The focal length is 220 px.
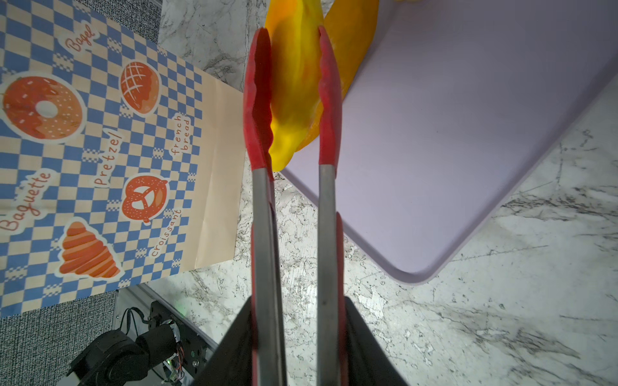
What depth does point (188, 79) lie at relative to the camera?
0.285 m

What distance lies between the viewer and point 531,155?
0.659 ft

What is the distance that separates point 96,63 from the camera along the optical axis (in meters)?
0.202

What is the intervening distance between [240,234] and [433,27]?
38.9cm

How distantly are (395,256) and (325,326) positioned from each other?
0.217m

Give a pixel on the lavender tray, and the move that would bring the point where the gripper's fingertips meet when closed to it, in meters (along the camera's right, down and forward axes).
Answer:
[451,133], offset (0.164, -0.103, 0.138)

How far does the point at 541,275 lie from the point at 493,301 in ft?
0.148

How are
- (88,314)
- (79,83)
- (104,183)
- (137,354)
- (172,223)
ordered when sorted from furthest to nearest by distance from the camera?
(88,314)
(137,354)
(172,223)
(104,183)
(79,83)

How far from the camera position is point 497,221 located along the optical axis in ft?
0.700

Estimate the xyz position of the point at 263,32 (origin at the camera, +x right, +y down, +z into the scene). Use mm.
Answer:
(-19, -72, 109)

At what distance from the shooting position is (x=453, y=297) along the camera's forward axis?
0.748 ft

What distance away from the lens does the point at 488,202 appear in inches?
8.46

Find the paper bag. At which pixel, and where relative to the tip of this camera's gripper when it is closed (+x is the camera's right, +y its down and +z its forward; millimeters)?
[99,150], offset (-195, -83, 117)

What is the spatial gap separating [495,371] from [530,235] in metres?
0.127

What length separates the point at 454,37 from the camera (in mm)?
235

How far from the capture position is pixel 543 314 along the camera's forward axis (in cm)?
19.4

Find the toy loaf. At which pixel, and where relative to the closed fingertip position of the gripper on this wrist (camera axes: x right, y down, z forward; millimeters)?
(294,83), offset (-2, -99, 16)

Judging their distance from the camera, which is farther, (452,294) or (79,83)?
(452,294)

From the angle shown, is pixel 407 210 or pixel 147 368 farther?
pixel 147 368

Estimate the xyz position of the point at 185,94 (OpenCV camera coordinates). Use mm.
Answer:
(-149, -112, 282)
